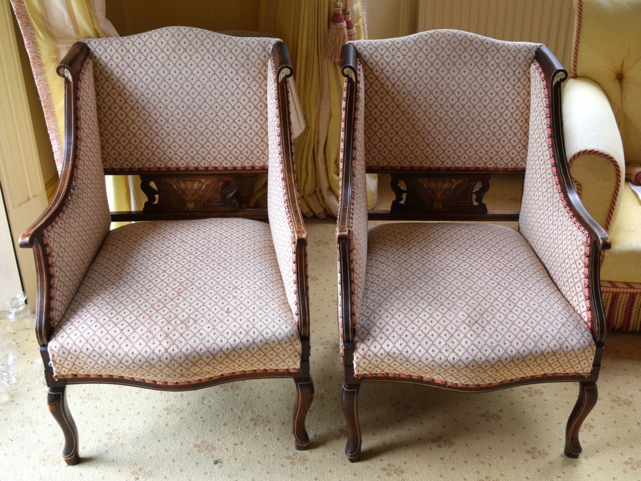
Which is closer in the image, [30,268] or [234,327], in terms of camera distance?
[234,327]

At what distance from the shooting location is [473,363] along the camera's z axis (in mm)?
1258

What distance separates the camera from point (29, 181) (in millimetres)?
1940

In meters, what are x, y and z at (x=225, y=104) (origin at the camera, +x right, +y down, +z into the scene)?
(-0.24, -0.35, 1.58)

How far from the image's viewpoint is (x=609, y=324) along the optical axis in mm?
1859

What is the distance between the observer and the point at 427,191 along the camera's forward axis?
1.67m

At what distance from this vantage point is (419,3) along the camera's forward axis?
258 centimetres

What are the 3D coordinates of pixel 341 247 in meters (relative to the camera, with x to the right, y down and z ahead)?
(0.04, 0.02, 1.28)

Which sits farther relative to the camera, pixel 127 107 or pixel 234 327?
pixel 127 107

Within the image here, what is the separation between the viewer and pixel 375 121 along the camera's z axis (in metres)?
1.60

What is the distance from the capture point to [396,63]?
1555 mm

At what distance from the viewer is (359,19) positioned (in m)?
2.25

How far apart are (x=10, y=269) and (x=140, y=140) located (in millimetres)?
710

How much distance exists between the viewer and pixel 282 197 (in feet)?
4.65

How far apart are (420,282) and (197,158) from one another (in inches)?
26.1

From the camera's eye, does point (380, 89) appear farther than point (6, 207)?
No

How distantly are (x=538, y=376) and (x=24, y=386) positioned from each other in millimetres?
1341

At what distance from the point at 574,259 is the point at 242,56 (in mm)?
924

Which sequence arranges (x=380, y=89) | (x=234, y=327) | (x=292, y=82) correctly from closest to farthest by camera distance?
(x=234, y=327), (x=380, y=89), (x=292, y=82)

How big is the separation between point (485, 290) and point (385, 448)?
0.47 m

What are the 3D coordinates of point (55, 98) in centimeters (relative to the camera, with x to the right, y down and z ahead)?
(-76, -40, 178)

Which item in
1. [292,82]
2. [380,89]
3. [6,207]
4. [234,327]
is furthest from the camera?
[292,82]

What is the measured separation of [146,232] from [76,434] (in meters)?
0.51
